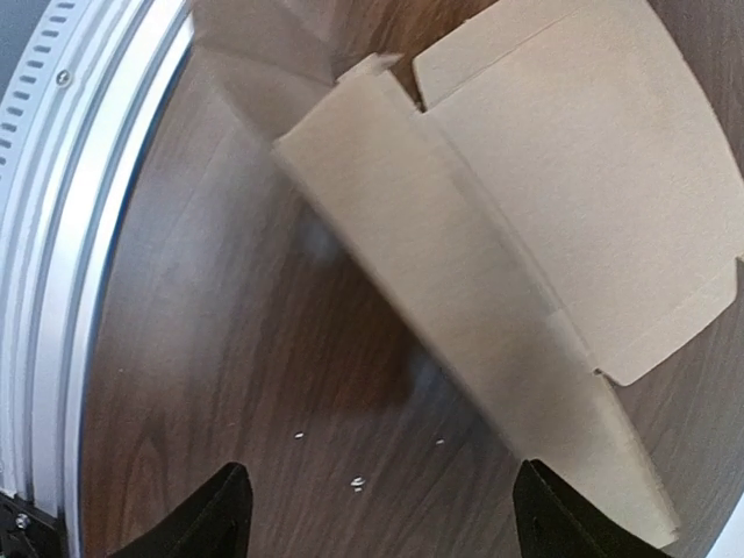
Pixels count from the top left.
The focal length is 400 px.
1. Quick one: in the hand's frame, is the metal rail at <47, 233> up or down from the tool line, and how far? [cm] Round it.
up 4
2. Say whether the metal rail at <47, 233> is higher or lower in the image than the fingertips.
higher
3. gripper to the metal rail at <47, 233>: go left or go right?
left
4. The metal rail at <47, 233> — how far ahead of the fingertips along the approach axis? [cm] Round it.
11
